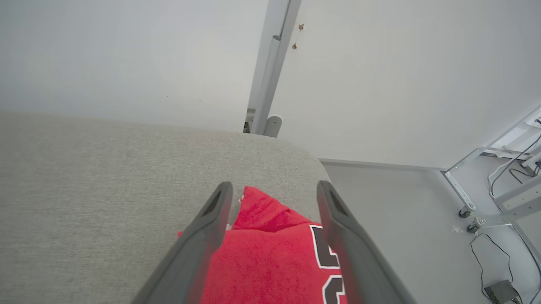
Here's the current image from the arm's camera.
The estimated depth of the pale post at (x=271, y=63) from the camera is 0.50 m.
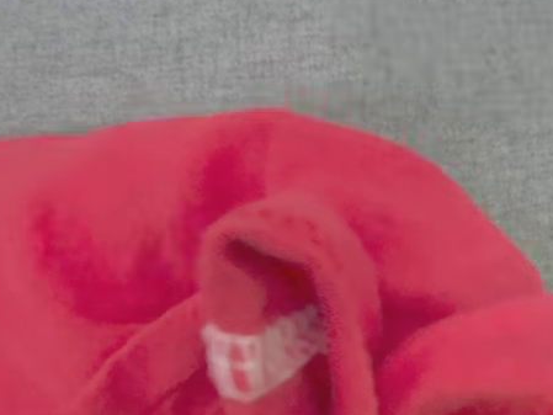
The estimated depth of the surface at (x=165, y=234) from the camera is 0.14 m.
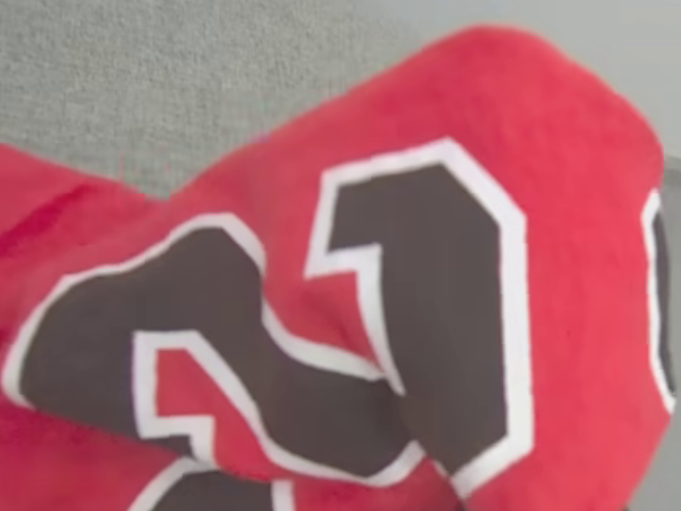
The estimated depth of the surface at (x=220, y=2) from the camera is 0.31 m.
